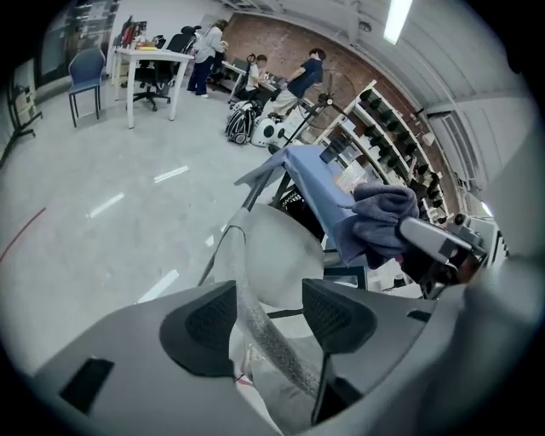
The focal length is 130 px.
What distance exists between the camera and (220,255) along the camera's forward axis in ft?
0.602

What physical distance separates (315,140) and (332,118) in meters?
0.811

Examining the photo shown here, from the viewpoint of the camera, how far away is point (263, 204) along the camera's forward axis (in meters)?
0.530

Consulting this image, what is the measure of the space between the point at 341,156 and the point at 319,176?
222.7 centimetres

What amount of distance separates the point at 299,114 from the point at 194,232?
9.266 ft

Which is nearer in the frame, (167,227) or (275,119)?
(167,227)

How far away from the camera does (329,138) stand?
7.980 feet

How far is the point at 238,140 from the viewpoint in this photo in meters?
1.365

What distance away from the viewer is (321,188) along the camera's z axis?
1.441ft

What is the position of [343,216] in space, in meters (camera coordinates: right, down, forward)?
(0.273, -0.011, 0.444)

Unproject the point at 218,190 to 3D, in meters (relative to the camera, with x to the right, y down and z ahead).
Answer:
(-0.422, -0.238, 0.982)

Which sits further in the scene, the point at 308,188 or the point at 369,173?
the point at 369,173

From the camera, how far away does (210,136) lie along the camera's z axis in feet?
4.149

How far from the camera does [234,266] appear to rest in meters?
0.160

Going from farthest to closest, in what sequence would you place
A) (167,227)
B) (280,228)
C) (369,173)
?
(369,173) > (167,227) > (280,228)

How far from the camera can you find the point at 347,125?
1.917 meters

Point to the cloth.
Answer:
[383,214]

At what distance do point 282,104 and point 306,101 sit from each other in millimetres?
843
